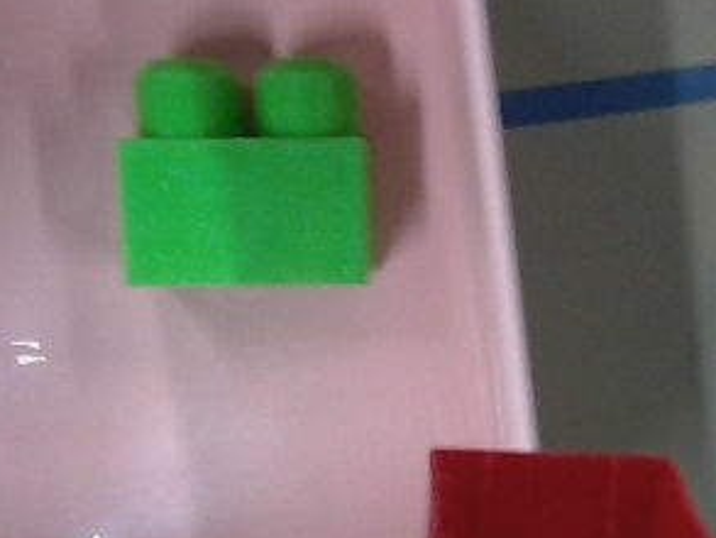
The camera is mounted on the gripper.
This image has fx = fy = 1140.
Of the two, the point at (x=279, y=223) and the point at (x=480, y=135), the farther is the point at (x=279, y=223).
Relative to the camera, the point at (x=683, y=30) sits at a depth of 12.2 in.
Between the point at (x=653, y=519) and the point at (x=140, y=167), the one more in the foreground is the point at (x=653, y=519).
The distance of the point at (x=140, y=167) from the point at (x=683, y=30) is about 5.9 in.
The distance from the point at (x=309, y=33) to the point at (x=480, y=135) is 4.3 in.
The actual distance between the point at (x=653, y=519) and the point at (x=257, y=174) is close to 7.1 in.
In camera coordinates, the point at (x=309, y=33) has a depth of 12.6 in.
